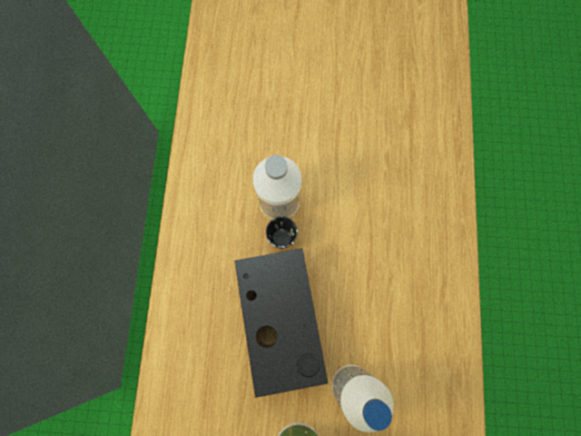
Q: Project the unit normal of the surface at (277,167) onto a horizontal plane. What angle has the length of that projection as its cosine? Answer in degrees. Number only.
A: 90
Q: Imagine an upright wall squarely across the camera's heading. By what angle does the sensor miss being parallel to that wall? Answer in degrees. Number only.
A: 77
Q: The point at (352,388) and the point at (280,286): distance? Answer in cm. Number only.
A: 17.1
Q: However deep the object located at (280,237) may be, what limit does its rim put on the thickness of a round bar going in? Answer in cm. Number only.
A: 4.7
